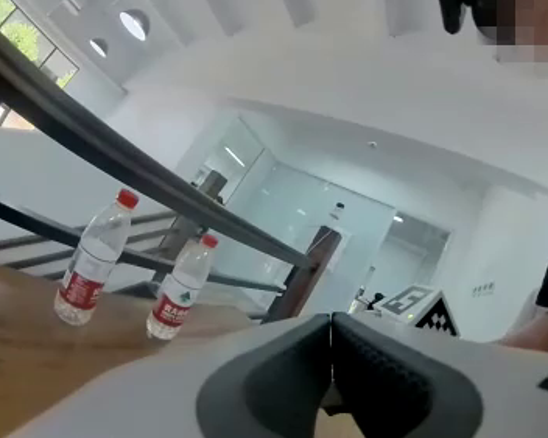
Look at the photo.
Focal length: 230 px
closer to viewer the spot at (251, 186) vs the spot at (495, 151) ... The spot at (495, 151)
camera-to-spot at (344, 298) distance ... 326 cm
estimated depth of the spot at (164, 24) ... 369 cm
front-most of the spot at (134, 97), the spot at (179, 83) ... The spot at (179, 83)
